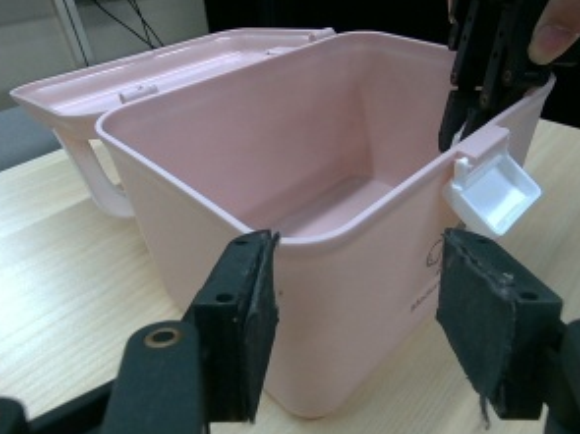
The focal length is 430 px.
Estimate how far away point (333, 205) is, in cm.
36.3
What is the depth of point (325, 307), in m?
0.16
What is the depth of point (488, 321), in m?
0.08
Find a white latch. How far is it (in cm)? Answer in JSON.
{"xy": [490, 193], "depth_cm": 19.3}
